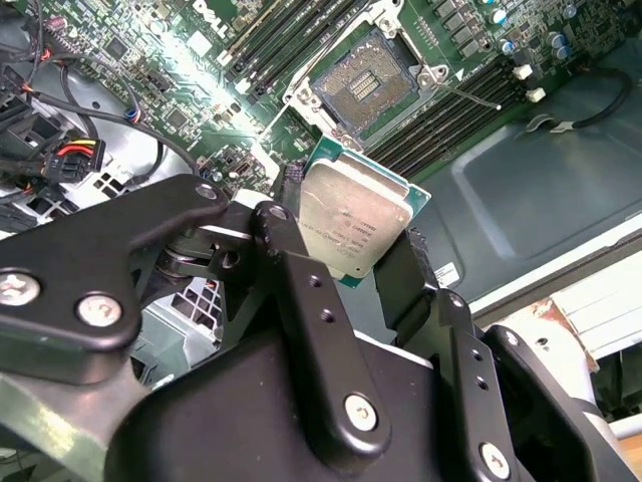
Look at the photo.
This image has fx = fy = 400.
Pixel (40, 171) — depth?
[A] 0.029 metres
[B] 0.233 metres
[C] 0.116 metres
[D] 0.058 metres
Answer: [B] 0.233 metres
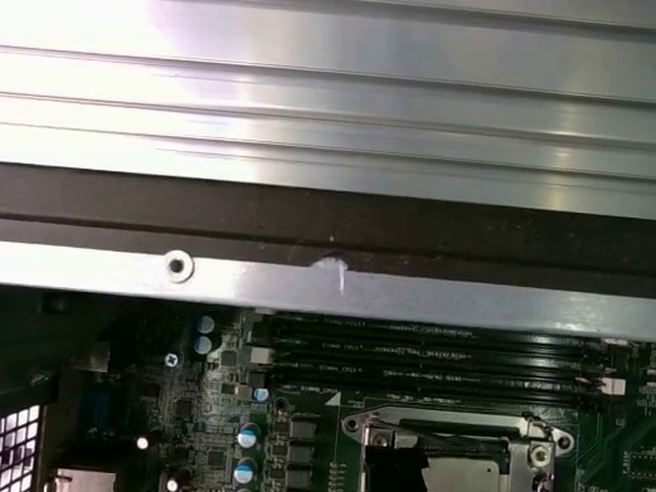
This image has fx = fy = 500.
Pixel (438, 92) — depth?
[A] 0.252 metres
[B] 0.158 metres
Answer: [A] 0.252 metres
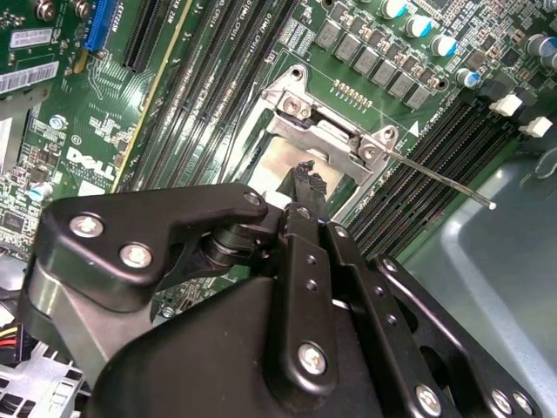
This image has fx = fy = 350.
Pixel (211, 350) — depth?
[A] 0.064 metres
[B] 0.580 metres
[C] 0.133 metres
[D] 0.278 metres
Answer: [A] 0.064 metres
